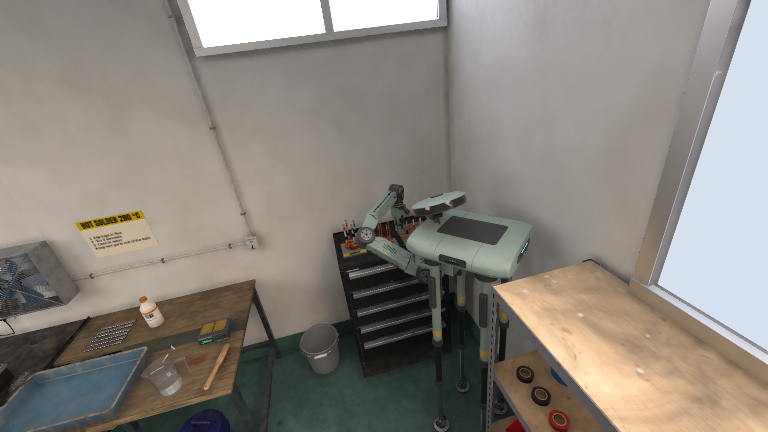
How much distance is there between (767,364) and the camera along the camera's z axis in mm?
687

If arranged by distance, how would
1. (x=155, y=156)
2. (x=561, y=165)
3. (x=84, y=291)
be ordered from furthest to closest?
(x=84, y=291)
(x=155, y=156)
(x=561, y=165)

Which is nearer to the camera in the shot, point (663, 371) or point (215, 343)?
point (663, 371)

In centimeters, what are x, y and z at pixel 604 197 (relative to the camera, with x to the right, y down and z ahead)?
(73.6, -6.2, 105.7)

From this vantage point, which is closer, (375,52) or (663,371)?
(663,371)

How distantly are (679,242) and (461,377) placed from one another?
5.253 ft

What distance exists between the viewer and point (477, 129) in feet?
5.863

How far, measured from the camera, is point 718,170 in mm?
731

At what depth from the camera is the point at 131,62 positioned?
1.615 meters

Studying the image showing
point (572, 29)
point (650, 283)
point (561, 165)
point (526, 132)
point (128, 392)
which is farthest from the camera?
point (128, 392)

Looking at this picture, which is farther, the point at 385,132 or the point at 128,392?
the point at 385,132

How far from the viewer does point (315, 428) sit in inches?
79.30

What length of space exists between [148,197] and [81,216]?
0.381 m

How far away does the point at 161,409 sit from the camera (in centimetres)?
143.7

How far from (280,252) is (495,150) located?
1561 mm

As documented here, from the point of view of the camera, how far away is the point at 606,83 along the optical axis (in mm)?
964

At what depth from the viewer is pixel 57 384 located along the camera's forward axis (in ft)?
5.340

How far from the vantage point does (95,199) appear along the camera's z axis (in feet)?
6.020

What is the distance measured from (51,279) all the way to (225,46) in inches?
66.36

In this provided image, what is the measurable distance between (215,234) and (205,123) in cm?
71.1

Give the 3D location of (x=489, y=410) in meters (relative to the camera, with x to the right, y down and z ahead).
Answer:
(0.455, 0.840, 1.368)

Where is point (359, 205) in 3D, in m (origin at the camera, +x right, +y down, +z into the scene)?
(-0.173, -0.074, 2.234)

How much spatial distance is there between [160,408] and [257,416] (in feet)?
2.799
